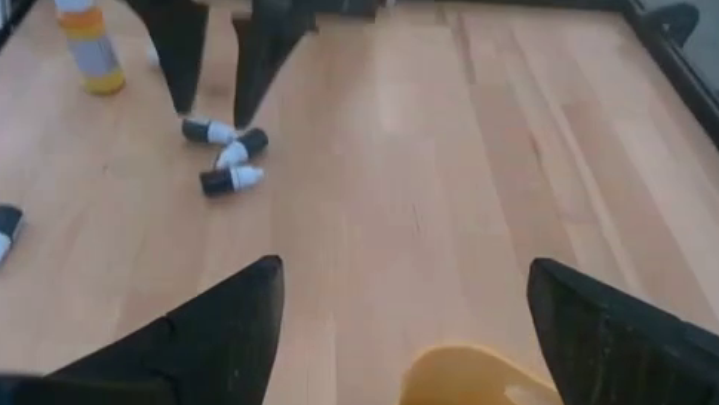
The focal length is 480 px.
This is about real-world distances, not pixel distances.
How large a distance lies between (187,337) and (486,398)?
0.23 meters

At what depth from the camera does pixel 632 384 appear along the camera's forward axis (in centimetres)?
7.2

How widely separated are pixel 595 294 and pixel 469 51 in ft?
1.64

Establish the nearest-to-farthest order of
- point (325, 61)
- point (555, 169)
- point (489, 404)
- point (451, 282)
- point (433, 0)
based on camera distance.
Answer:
point (489, 404) → point (451, 282) → point (555, 169) → point (325, 61) → point (433, 0)

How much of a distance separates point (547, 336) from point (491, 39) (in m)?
0.53

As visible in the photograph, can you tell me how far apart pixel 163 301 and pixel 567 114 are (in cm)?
40.8

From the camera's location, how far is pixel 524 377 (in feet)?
0.79

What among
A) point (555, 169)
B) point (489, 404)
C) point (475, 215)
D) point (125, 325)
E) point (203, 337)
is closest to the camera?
point (203, 337)

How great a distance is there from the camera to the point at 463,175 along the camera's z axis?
1.378ft

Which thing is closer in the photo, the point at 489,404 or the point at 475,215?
the point at 489,404

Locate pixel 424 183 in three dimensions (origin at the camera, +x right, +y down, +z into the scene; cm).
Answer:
(5.6, -1.6, 41.0)

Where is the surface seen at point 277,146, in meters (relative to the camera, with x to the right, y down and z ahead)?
(-0.071, -0.050, 0.424)

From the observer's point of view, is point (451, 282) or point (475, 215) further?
point (475, 215)

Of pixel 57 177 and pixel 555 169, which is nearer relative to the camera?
pixel 57 177

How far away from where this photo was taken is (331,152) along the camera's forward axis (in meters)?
0.42

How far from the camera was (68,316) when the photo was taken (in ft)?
1.02

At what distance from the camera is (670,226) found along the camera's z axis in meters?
0.40

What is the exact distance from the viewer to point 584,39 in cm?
57.8

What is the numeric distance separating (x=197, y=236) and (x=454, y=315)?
19.6 cm

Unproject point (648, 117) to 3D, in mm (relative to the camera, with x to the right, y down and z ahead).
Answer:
(299, -87, 491)

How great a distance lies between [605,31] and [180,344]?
66.6 centimetres

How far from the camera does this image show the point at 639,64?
1.812 feet

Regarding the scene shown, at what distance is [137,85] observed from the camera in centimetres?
46.0
